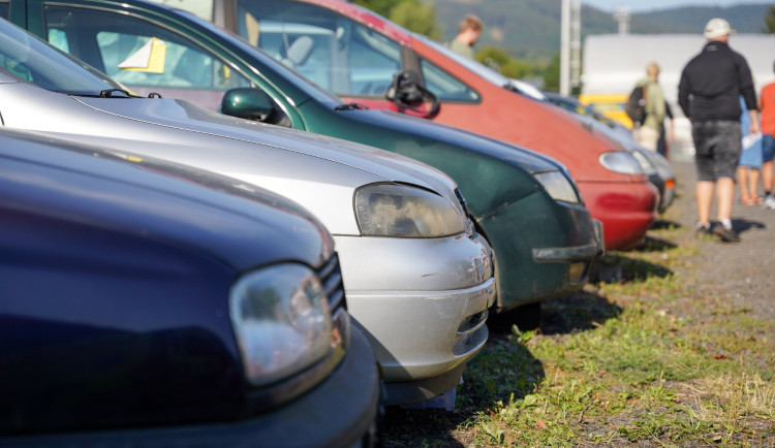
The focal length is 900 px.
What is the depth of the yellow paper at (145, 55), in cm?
447.7
